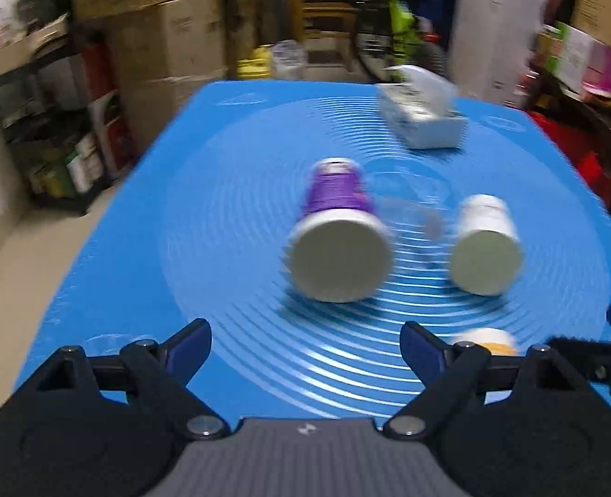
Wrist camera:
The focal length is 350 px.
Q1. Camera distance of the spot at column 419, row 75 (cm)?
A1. Somewhere near 42.5 centimeters.

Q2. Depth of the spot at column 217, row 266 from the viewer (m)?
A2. 0.301 meters, roughly.

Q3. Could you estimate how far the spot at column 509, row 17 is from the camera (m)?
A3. Somewhere near 1.052 meters.

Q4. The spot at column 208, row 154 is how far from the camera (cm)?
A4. About 43.2 centimeters from the camera.

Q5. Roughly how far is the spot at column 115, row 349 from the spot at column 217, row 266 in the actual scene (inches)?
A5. I'd say 4.6 inches.

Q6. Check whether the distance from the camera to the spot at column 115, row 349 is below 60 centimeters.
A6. Yep

